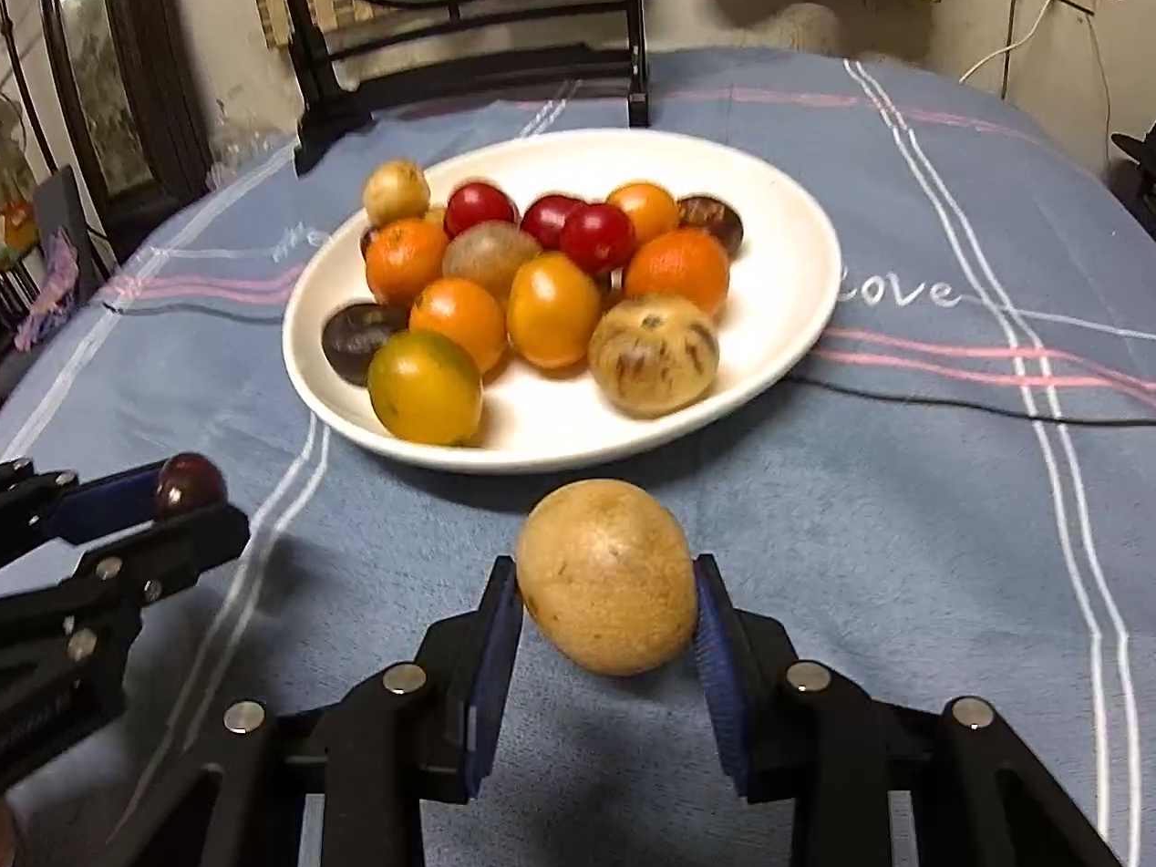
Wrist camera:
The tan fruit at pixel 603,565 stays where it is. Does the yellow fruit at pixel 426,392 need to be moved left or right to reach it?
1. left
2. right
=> 2
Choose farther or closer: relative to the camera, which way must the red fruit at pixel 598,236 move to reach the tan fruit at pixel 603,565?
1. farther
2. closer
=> 2
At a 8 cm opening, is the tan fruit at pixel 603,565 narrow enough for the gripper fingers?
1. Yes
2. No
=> 1
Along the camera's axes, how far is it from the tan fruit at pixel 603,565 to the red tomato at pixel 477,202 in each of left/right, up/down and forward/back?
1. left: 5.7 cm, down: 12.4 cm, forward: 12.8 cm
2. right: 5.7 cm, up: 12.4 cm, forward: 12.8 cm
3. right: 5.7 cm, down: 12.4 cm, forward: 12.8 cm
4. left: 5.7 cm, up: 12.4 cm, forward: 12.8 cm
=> 4
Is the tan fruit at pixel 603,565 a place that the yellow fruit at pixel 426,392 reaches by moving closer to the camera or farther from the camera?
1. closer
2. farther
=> 1
